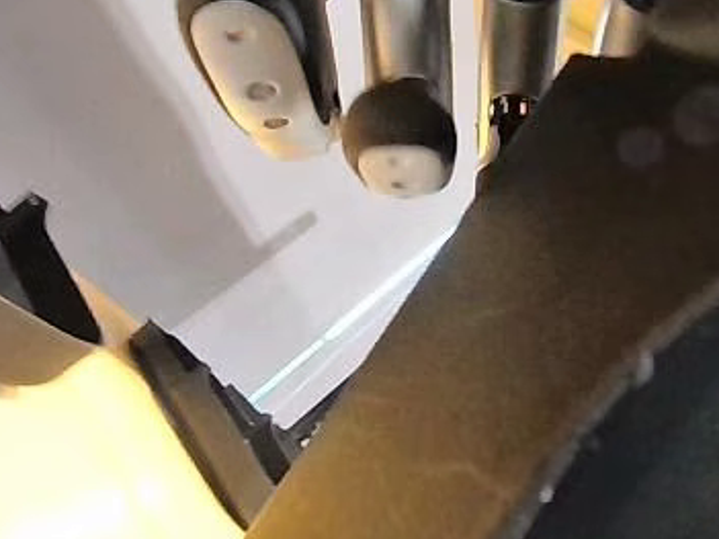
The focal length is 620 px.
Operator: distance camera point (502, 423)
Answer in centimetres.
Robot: 7.2 centimetres, roughly.
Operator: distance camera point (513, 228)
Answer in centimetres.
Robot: 7.6 centimetres, roughly.
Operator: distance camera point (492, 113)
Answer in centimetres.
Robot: 12.9 centimetres, roughly.
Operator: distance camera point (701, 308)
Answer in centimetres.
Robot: 6.0 centimetres, roughly.
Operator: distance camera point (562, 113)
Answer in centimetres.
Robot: 7.6 centimetres, roughly.
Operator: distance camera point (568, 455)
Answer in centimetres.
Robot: 7.4 centimetres, roughly.
